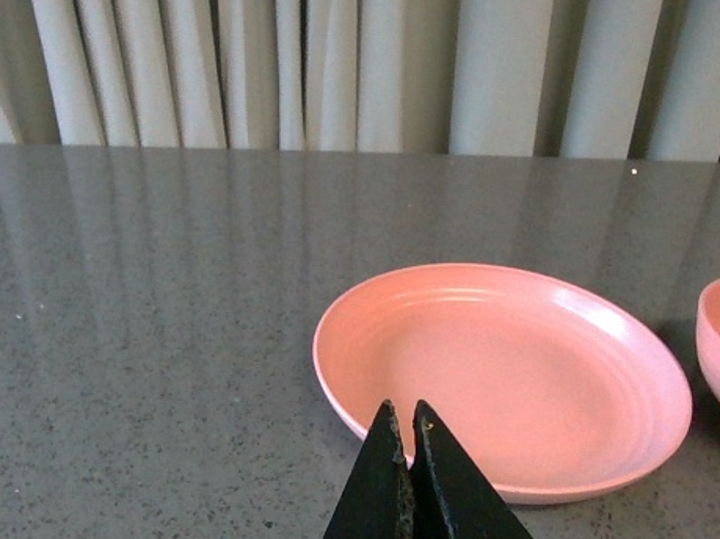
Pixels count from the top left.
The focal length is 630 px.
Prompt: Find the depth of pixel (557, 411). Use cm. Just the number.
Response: 33.6

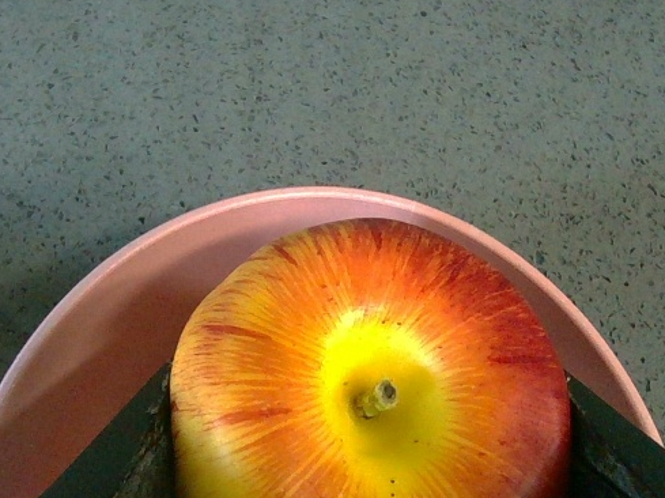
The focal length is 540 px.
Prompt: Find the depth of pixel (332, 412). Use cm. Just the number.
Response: 7.8

